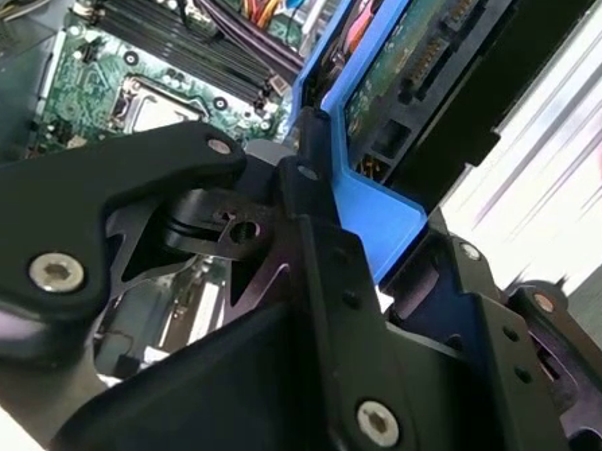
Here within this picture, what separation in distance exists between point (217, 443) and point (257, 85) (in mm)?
370

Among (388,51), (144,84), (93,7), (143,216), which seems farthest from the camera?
(144,84)

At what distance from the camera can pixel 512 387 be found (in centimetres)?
8.2

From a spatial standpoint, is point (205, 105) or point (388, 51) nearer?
point (388, 51)

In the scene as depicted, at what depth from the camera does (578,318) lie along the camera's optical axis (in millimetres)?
1648

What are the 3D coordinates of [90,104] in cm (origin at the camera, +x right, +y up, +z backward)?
(-16.9, 9.8, -42.9)

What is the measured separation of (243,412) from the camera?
6.8cm

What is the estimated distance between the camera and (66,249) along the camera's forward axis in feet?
0.236

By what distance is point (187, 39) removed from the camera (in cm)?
38.9

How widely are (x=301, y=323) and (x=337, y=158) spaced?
0.061 metres

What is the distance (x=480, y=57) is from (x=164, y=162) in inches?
2.85

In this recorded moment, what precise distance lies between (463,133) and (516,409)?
0.069m

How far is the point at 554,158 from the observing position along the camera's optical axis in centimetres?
45.2

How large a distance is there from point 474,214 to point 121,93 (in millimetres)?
324

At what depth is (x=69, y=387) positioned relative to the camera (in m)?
0.069

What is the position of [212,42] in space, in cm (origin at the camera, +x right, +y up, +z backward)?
(-6.5, 13.5, -38.9)

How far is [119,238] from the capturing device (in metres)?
0.094

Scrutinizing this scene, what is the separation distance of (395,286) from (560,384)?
4.3cm

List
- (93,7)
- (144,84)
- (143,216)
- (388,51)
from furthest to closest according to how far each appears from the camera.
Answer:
(144,84) > (93,7) > (388,51) > (143,216)

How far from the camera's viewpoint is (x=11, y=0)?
37.1 cm

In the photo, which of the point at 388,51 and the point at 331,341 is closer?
the point at 331,341

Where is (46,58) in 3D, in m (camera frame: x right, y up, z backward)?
(-0.198, 0.130, -0.413)

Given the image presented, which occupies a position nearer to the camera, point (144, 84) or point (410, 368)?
point (410, 368)
